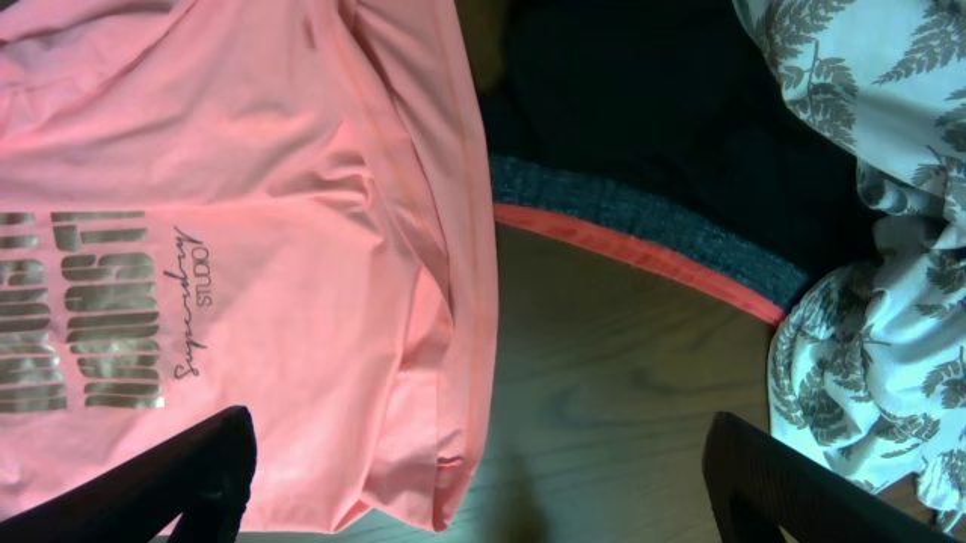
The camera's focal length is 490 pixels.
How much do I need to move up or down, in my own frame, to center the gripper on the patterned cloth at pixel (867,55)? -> Target offset 0.067 meters up.
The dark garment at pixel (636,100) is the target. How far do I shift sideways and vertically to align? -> Shift 0.108 meters to the right and 0.037 meters up.
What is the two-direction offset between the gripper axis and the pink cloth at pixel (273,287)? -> To line the gripper up with the pink cloth at pixel (273,287) in its own frame, it should move 0.150 meters to the left and 0.088 meters down.
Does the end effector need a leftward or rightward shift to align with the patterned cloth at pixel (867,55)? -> right
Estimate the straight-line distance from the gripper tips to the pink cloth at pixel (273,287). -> About 0.300 meters.
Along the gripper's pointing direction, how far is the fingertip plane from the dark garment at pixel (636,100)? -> About 0.286 meters.
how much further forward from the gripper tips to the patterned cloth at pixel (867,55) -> Looks like 0.221 meters.
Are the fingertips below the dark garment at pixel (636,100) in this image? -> Yes.
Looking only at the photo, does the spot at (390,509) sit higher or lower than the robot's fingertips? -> In the photo, the spot at (390,509) appears lower than the robot's fingertips.
